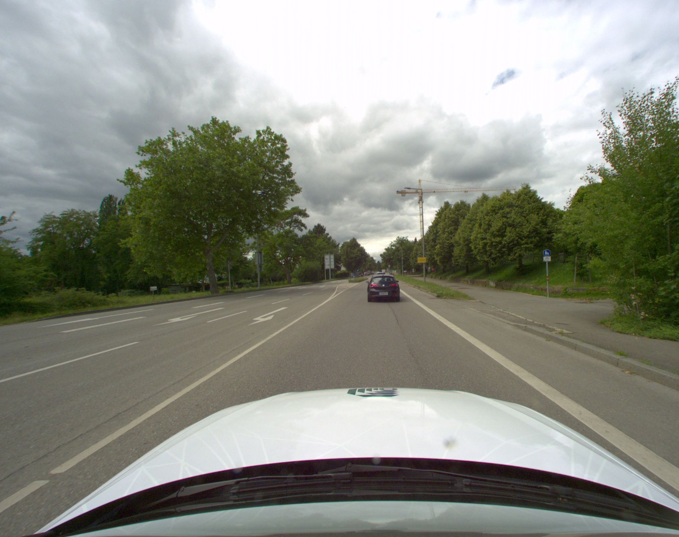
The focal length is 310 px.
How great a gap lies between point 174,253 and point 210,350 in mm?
24518

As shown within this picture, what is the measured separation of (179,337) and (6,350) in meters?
3.24

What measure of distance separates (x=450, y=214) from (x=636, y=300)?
38.2 m

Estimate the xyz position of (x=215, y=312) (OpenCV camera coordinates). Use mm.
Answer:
(-5231, 1839, 13627)

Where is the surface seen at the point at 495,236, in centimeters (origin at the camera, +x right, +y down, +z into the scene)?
(1342, -270, 2496)

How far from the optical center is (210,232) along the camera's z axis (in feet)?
89.1

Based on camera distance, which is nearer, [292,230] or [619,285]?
[619,285]

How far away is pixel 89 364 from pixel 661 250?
12.4 m

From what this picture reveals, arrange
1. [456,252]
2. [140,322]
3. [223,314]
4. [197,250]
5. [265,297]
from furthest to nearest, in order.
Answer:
[456,252] → [197,250] → [265,297] → [223,314] → [140,322]

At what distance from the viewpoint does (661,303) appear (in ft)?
21.2

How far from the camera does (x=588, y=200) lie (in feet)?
23.3

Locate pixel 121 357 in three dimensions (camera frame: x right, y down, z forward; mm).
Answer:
(-4105, 1685, 6245)

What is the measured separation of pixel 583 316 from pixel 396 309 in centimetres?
672

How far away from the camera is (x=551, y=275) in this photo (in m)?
20.8

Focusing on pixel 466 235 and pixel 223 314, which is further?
pixel 466 235

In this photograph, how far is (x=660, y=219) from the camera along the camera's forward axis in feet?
19.6

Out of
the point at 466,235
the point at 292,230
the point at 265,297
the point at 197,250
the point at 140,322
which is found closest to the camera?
the point at 140,322

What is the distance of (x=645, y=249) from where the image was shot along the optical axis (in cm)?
659

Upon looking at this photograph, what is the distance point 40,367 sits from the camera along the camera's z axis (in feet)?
19.2

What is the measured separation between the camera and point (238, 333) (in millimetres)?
8311

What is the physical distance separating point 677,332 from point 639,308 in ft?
4.80

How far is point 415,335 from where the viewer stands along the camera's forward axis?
7319 mm

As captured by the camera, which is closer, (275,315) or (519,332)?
(519,332)
